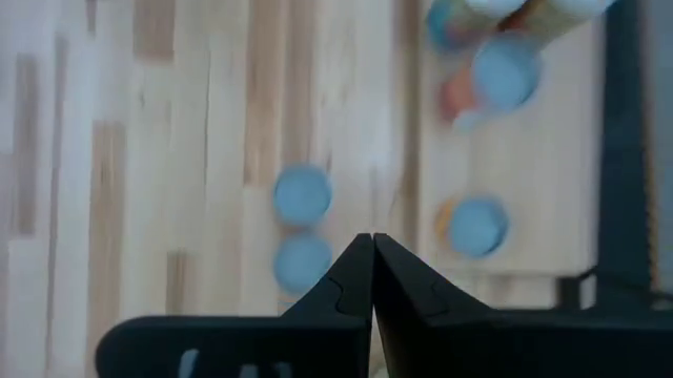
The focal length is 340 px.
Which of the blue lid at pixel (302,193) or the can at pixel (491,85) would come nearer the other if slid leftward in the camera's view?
the can
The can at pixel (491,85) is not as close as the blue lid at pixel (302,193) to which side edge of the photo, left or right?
left
